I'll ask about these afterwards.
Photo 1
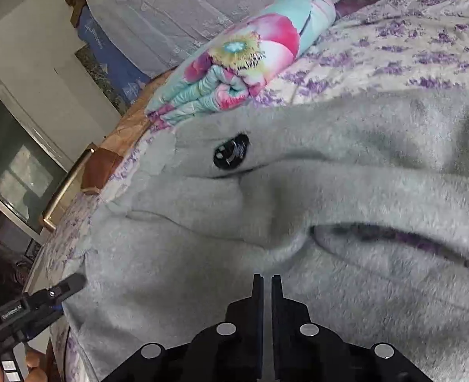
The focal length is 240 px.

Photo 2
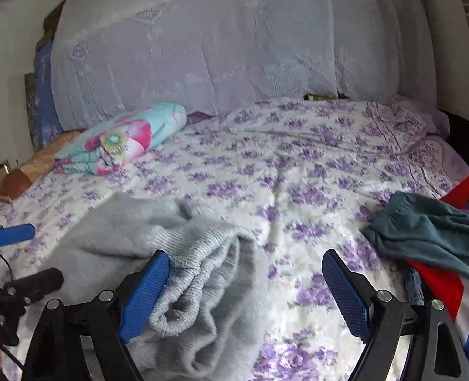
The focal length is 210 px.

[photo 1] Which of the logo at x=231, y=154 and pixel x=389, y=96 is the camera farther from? logo at x=231, y=154
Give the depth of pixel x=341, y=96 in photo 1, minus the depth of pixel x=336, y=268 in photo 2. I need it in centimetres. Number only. 16.4
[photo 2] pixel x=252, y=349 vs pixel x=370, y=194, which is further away pixel x=370, y=194
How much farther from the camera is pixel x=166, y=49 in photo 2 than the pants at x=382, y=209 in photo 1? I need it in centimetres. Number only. 59.2
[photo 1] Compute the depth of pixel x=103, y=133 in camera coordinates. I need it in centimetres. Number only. 151.3
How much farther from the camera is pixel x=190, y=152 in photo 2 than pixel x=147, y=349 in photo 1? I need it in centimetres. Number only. 55.6
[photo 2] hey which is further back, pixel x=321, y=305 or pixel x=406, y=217 pixel x=406, y=217
